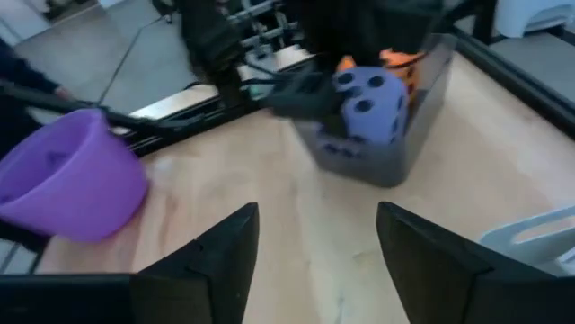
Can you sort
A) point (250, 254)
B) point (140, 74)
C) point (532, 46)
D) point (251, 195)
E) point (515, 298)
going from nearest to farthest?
point (515, 298) < point (250, 254) < point (251, 195) < point (532, 46) < point (140, 74)

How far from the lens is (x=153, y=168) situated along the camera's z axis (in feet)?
1.696

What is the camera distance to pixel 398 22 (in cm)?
21.2

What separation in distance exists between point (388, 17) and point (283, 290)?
26.4 cm

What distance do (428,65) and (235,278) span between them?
0.372 metres

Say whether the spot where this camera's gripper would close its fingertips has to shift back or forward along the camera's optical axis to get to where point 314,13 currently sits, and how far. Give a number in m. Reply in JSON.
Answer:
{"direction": "forward", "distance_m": 0.112}

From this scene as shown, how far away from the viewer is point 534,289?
0.044 metres

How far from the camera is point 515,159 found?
0.307 metres

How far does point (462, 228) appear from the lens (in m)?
0.280

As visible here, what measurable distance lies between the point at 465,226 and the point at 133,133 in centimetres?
53.8

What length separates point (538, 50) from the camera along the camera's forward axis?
161.9 centimetres

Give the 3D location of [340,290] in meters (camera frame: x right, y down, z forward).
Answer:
(0.050, 0.121, 0.280)

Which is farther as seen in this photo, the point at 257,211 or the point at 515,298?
the point at 257,211

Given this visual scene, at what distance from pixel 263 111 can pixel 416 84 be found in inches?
10.09

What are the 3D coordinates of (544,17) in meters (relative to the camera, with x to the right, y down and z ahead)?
(1.446, -0.831, 1.629)

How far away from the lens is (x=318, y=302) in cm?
28.0

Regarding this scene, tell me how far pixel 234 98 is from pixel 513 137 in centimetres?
40.0

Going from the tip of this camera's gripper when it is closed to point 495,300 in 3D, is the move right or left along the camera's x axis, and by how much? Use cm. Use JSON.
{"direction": "right", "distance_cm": 2.6}

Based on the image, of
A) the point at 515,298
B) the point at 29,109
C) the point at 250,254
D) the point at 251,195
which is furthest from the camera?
the point at 29,109

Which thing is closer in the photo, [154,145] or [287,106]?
[287,106]

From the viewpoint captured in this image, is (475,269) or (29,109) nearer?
(475,269)

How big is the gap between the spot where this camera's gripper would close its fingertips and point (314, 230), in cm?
23.0

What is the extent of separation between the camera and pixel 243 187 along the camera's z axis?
0.414 metres

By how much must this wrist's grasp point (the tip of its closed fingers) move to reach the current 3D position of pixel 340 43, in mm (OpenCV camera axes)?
(32, -117, 126)

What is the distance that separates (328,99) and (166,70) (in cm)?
307.6

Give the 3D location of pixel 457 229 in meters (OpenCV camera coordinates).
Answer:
(0.164, 0.062, 0.281)

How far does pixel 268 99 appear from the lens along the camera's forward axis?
224 mm
